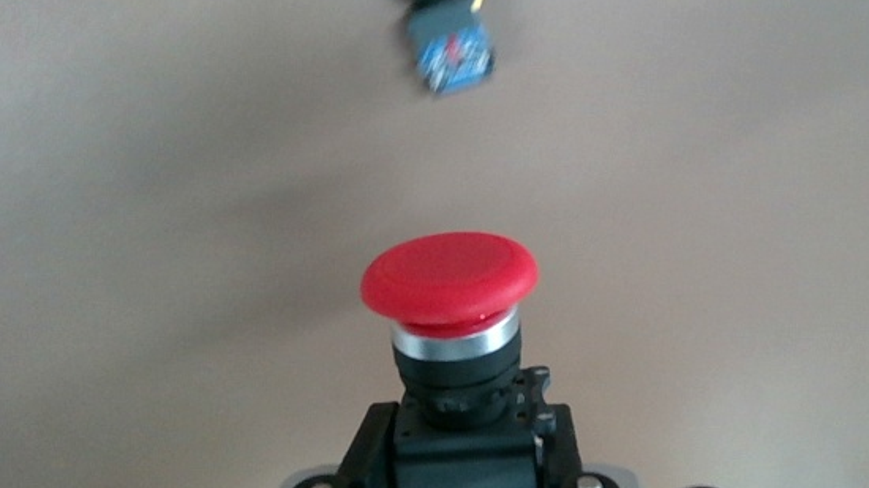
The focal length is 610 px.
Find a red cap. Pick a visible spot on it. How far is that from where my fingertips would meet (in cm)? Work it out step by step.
Where the fingertips would meet: pixel (469, 435), depth ≈ 16.4 cm
Red cap: pixel (444, 285), depth ≈ 13.1 cm
Forward = object depth - fingertip depth = 13.1 - 16.4 = -3.3 cm
Right of the fingertips ≈ -0.3 cm
Down from the fingertips ≈ -4.4 cm
Straight-line distance = sqrt(forward^2 + right^2 + down^2) = sqrt((-3.3)^2 + (-0.3)^2 + (-4.4)^2) = 5.5 cm
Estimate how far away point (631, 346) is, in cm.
41.3
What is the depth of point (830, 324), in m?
0.432
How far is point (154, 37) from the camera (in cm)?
29.5
